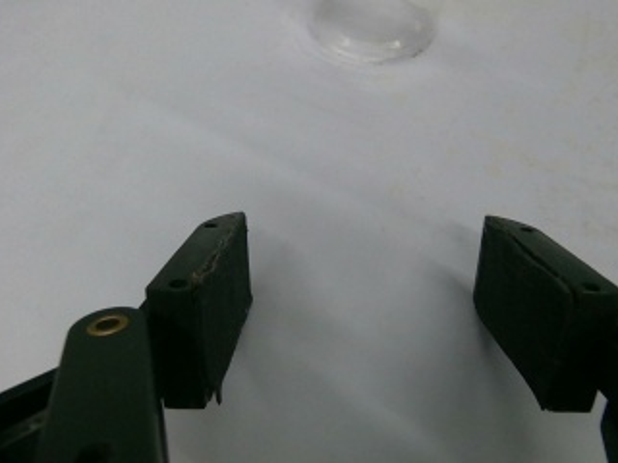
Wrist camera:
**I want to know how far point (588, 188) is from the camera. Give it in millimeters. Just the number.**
122

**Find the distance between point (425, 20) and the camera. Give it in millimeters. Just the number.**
163

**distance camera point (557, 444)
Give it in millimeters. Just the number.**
89

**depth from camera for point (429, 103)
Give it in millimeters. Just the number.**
141

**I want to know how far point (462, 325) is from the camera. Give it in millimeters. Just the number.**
103

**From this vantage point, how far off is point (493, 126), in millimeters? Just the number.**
135

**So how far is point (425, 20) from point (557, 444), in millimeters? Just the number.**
150

